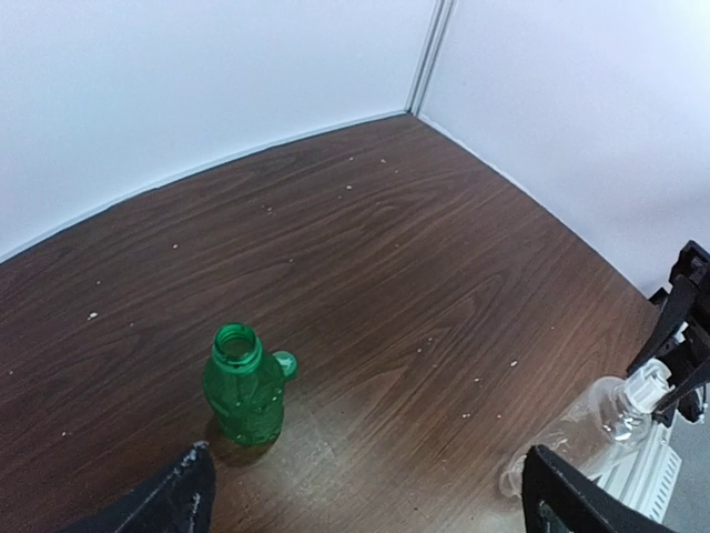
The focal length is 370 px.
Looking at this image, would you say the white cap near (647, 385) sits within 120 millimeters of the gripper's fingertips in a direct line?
nope
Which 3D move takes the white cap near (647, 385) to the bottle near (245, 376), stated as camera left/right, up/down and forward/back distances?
269 millimeters left, 14 millimeters up, 17 millimeters forward
